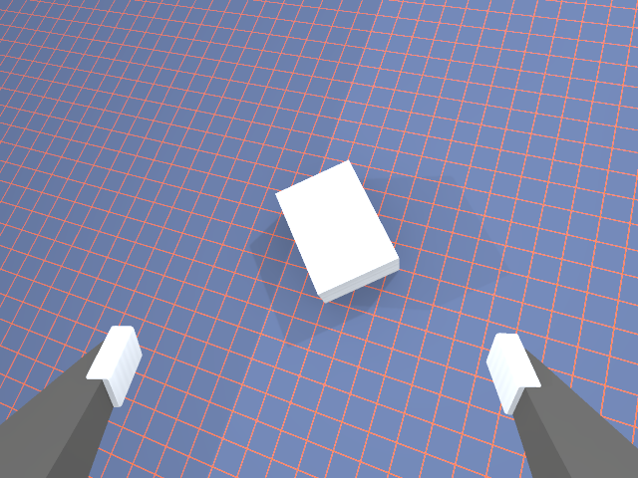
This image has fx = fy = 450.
How far forward, along the gripper's axis, is the block from the tips of the jaws? Roughly 6.4 centimetres ahead of the tips.
Which side of the fingers is the block on, and how far over? It's 0.8 centimetres to the right.
How far in front of the end effector tip, along its axis, is point (47, 38)? Close to 20.9 centimetres.
Do you know how far the fingertips are from point (563, 8)? That's about 20.6 centimetres.
